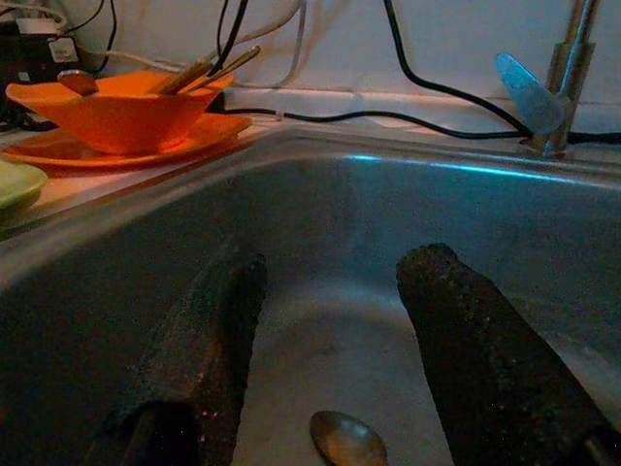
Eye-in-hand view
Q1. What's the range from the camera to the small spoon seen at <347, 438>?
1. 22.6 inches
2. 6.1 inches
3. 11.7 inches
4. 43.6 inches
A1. 3

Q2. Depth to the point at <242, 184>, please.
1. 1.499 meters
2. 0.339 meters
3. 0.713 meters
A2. 2

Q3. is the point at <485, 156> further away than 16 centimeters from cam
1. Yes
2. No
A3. 1

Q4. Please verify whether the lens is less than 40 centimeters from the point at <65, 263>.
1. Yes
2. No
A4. 1

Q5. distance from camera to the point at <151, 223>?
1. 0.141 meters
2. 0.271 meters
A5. 2

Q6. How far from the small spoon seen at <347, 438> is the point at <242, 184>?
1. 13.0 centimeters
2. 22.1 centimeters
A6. 2

